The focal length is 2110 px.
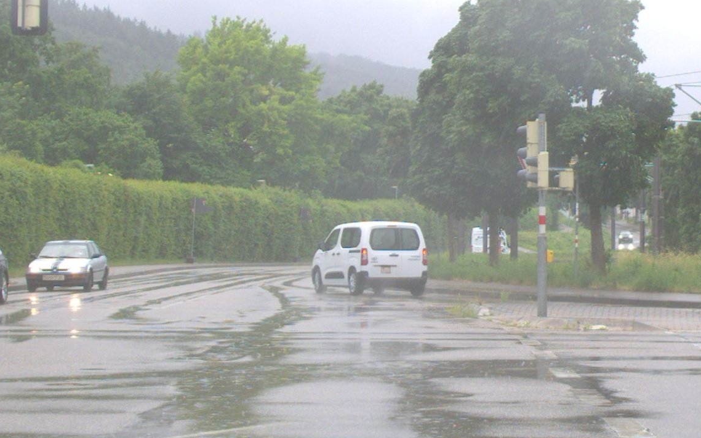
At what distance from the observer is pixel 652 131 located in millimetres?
52596

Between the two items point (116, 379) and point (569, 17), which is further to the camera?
point (569, 17)

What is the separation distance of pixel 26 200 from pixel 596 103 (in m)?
27.1

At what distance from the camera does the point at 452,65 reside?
64307 millimetres

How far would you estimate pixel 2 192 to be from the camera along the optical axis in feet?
226

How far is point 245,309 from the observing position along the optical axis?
38.2 m

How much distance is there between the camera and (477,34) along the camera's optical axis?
6433cm

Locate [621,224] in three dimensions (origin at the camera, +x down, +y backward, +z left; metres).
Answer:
(0.13, -55.18, -7.10)

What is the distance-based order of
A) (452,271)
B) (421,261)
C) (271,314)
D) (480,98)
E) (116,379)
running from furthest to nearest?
(452,271) → (480,98) → (421,261) → (271,314) → (116,379)

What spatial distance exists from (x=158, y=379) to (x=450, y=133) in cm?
4386

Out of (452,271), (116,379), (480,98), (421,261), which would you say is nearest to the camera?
(116,379)

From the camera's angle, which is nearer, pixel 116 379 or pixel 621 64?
pixel 116 379

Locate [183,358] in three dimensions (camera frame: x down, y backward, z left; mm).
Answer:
(1539, -23325, 1844)

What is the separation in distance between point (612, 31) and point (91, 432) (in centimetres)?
3854

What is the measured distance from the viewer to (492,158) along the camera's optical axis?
5441 centimetres

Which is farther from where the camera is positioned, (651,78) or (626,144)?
(651,78)

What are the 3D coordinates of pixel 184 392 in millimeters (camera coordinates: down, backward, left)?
(1545, -18990, 1489)

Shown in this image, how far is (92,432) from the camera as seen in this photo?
50.7 feet

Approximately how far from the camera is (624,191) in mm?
53586

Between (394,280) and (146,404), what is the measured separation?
32627mm

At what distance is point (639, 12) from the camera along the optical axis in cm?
5331

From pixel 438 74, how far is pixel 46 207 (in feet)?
60.0

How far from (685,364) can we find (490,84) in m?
30.5
